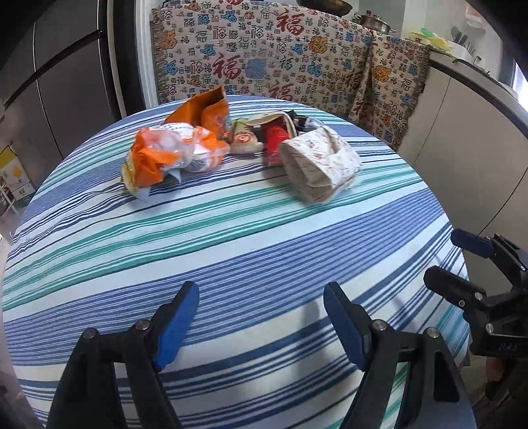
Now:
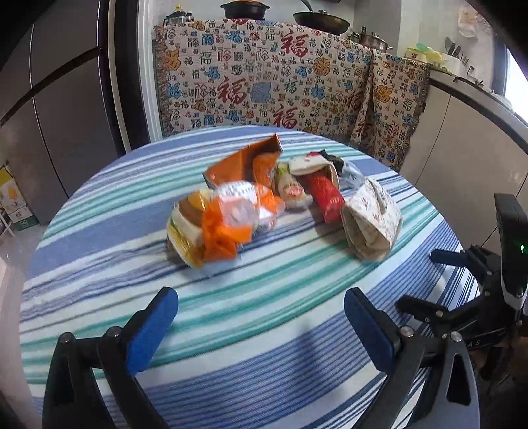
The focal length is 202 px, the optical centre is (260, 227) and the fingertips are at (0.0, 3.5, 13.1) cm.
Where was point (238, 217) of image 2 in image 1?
[163, 144]
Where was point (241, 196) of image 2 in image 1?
[172, 130]
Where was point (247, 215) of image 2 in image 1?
[174, 144]
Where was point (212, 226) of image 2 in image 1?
[137, 148]
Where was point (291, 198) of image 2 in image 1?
[239, 144]
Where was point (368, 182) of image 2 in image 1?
[323, 129]
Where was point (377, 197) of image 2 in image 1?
[332, 144]
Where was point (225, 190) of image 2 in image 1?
[162, 127]
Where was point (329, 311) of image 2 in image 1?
[252, 245]
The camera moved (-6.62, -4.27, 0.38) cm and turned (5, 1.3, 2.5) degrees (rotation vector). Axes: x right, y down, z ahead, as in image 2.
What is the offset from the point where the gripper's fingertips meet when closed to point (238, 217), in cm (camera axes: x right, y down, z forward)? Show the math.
Same point in image 1: (163, 144)
Lens distortion: too large to triangulate
Estimated depth: about 13.5 cm
Right of the camera = (x - centre x) * depth / focal length = (238 - 260) * 13.5 / 202 = -1.5 cm
Down from the camera = (y - centre y) * depth / focal length = (217 - 227) * 13.5 / 202 = -0.7 cm
Offset = (right, down, depth) - fingertips = (-1.5, -0.7, 13.5) - (0.0, 3.5, 13.1) = (-1.5, -4.2, 0.4) cm
Between the fingers? no
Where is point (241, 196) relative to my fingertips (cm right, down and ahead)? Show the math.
Same point in image 1: (172, 130)
Lens distortion: too large to triangulate
Estimated depth: about 15.0 cm
Right of the camera = (x - centre x) * depth / focal length = (241 - 260) * 15.0 / 202 = -1.4 cm
Down from the camera = (y - centre y) * depth / focal length = (196 - 227) * 15.0 / 202 = -2.3 cm
Offset = (right, down, depth) - fingertips = (-1.4, -2.3, 15.0) - (0.0, 3.5, 13.1) = (-1.4, -5.8, 1.9) cm
Between the fingers? no
